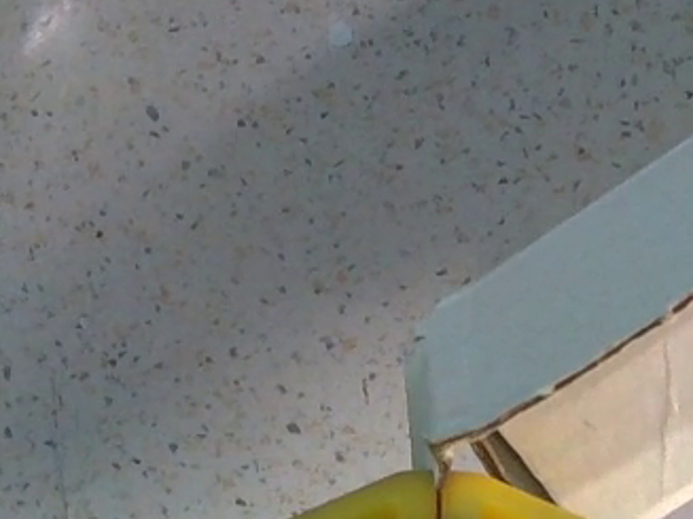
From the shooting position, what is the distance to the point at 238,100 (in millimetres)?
252

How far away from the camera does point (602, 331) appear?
8.9 cm

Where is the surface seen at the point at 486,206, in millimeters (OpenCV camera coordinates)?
(40, -15, 230)

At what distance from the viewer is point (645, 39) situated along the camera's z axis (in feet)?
0.71

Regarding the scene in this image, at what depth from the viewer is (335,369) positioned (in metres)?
0.24

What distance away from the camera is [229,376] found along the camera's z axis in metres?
0.25

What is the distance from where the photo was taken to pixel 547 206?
0.23m

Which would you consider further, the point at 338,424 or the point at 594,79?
the point at 338,424

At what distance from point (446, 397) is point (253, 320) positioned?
0.17 meters

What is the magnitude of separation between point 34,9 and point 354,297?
141 mm

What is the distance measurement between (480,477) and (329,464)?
162 millimetres

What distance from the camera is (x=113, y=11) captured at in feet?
0.86

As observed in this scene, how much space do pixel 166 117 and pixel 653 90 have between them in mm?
145

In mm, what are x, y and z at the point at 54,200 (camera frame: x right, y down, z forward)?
(-92, -19, 270)

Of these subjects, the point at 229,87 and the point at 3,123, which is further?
the point at 3,123

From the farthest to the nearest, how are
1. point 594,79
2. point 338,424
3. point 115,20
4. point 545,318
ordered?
point 115,20
point 338,424
point 594,79
point 545,318

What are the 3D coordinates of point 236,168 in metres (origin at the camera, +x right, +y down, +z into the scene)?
(-0.033, -0.028, 0.252)

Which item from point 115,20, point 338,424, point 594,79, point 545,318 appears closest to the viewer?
point 545,318

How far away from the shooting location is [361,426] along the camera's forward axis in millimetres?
241

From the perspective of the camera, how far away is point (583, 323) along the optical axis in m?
0.09

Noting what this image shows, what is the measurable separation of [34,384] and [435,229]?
137 millimetres

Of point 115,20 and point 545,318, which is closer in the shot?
point 545,318

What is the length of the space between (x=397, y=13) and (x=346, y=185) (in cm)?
5.2
